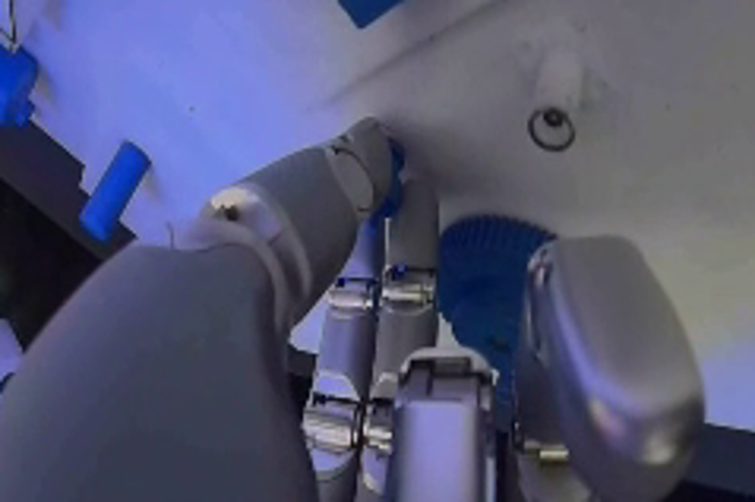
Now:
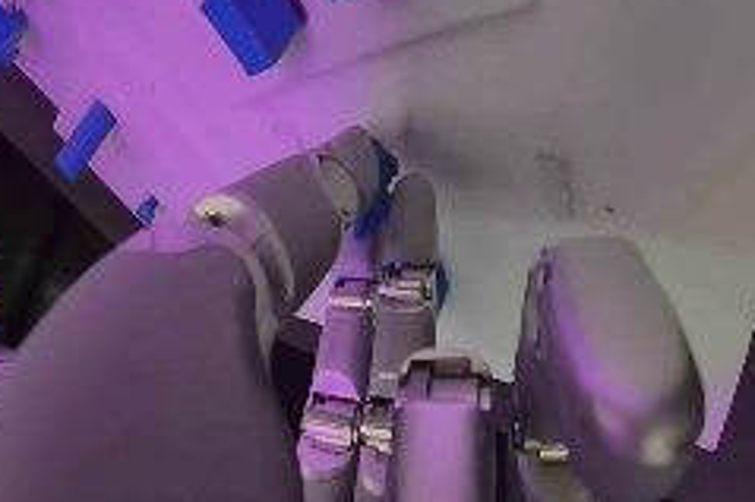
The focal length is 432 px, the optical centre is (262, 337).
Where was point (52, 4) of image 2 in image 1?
[61, 34]
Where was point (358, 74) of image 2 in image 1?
[508, 22]
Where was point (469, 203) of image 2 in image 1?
[655, 196]
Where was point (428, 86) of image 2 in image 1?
[618, 26]
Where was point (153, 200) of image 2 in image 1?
hidden
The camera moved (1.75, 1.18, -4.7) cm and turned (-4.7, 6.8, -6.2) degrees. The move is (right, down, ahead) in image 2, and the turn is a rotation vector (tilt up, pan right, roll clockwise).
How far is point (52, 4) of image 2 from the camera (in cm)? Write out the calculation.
Same point in image 1: (61, 34)
Lens distortion: too large to triangulate
Depth by eye ≈ 18.6 cm
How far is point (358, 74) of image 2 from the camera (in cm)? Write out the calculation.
Same point in image 1: (508, 22)
Lens distortion: too large to triangulate
Depth by eye ≈ 11.7 cm
